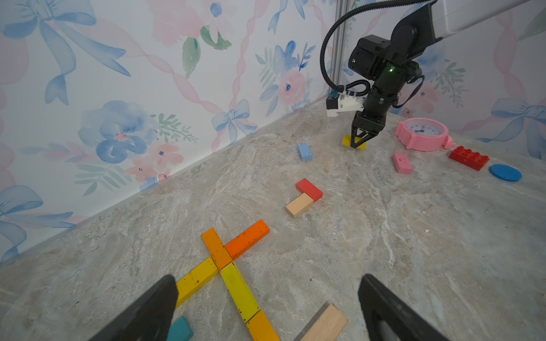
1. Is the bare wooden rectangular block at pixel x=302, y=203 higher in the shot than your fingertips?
yes
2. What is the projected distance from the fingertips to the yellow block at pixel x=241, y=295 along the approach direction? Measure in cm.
about 12.8 centimetres
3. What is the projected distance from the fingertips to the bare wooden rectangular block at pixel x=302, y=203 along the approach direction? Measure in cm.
about 28.7 centimetres
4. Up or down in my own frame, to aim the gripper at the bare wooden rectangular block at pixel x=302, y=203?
down
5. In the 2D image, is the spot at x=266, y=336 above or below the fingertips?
below
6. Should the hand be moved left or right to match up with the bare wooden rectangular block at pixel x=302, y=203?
right
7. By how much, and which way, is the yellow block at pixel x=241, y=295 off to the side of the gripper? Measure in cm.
4.4 centimetres to the left
